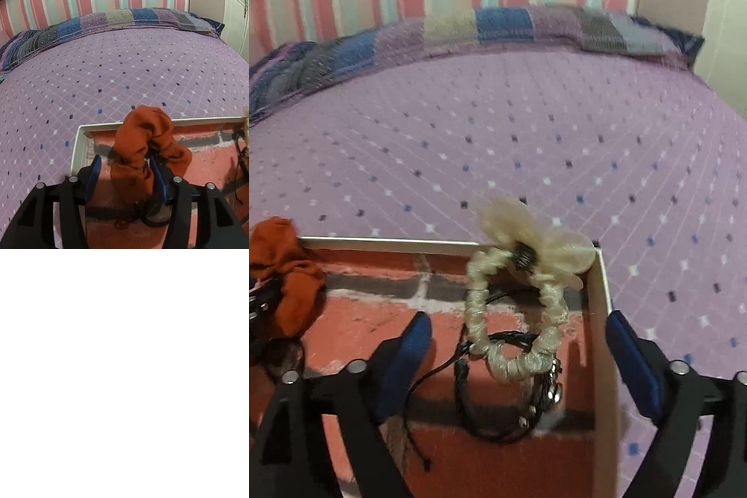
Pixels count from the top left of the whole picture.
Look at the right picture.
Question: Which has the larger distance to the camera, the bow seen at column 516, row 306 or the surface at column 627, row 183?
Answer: Looking at the bow seen at column 516, row 306 and the surface at column 627, row 183, the one further back is the surface at column 627, row 183.

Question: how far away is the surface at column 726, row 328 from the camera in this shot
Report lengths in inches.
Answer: From where the picture was taken, the surface at column 726, row 328 is about 5.4 in away.

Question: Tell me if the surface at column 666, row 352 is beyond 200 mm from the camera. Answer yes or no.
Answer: no

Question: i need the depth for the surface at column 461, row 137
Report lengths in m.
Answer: The surface at column 461, row 137 appears at a camera distance of 0.287 m.

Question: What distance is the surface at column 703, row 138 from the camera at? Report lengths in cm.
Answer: From where the picture was taken, the surface at column 703, row 138 is about 29.4 cm away.

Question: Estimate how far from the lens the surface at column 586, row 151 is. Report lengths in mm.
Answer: The depth of the surface at column 586, row 151 is 261 mm.

